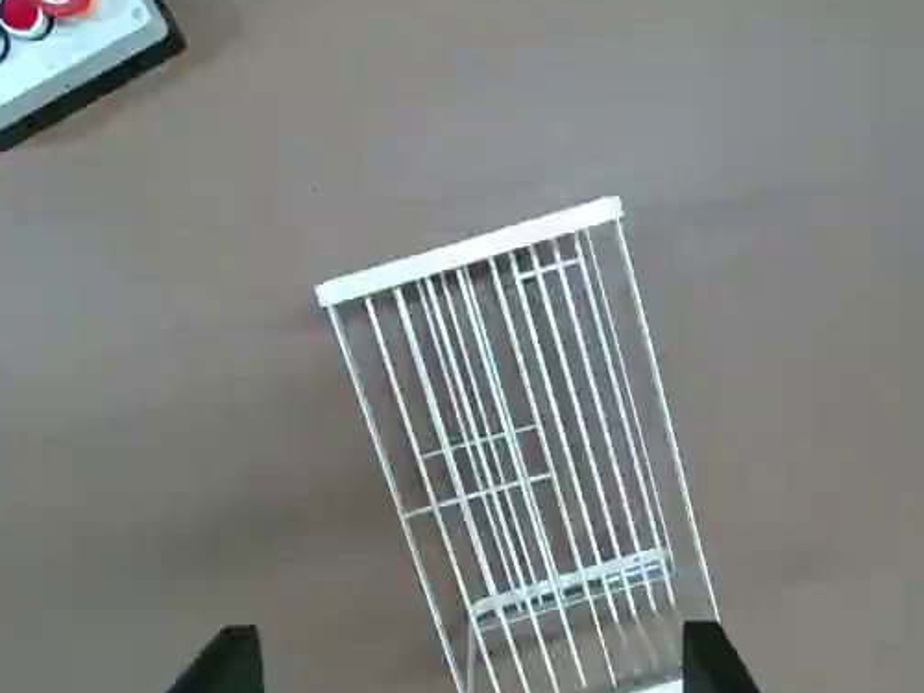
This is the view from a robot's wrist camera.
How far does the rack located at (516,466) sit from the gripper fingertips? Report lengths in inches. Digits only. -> 17.1
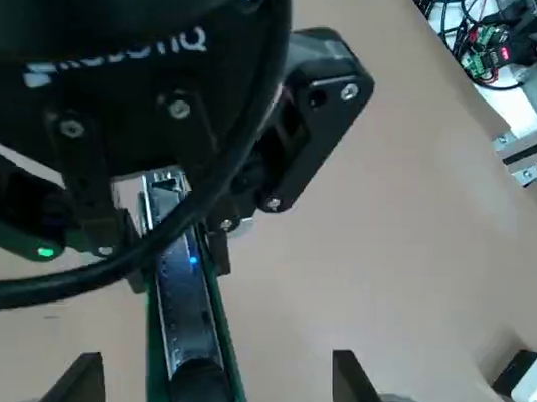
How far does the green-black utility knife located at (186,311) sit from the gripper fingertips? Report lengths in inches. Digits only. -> 1.1
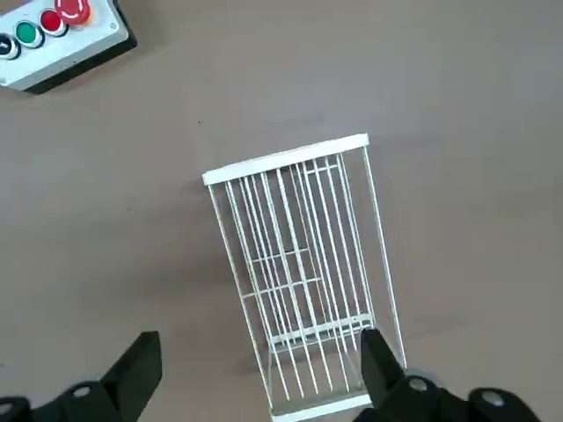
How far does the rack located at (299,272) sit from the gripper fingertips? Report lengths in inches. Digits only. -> 15.8
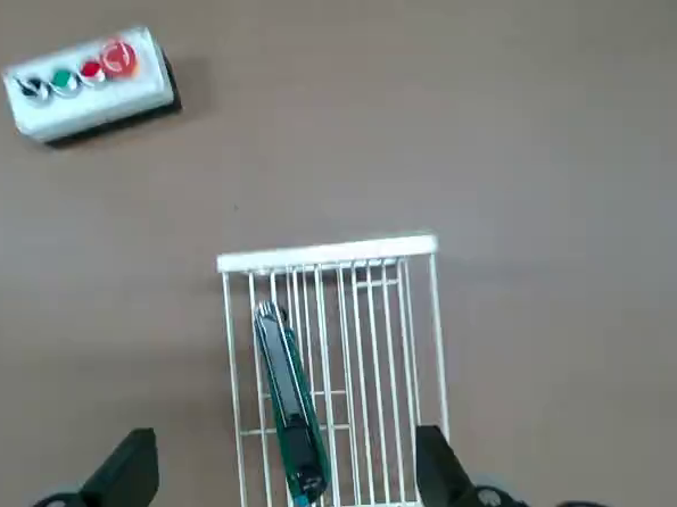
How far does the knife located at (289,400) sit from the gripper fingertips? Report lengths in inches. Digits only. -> 10.8
